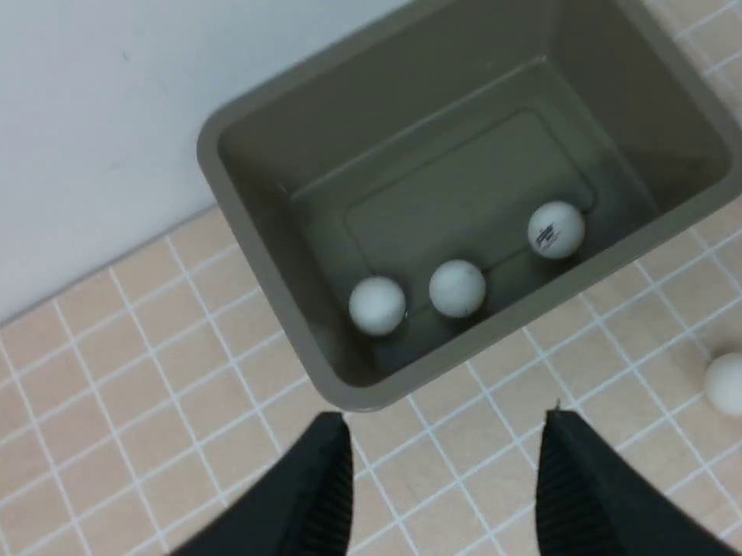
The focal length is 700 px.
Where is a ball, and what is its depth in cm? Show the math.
Location: (736, 379)
Opposite edges: (737, 354), (737, 415)
Span in pixels = 415 − 354 = 61 px
Real span ≈ 3.9 cm
Depth = focal length × real span ÷ span in pixels = 700 × 3.9 ÷ 61 = 44.8 cm
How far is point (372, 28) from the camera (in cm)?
47.3
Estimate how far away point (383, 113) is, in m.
0.52
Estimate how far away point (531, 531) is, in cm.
45.7
